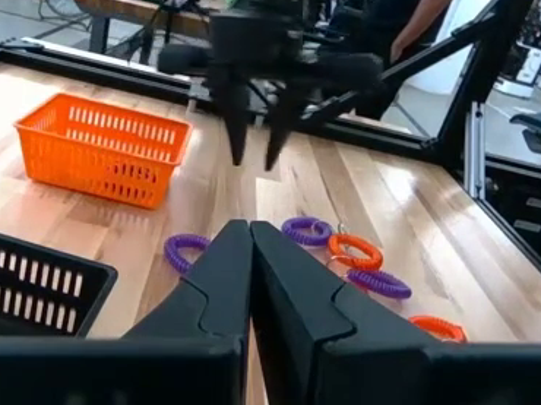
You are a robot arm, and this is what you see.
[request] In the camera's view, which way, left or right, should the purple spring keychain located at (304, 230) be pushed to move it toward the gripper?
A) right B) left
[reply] B)
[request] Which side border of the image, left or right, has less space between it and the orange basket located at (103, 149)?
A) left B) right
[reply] A)
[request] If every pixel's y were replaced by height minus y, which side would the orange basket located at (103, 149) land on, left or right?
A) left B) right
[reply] A)
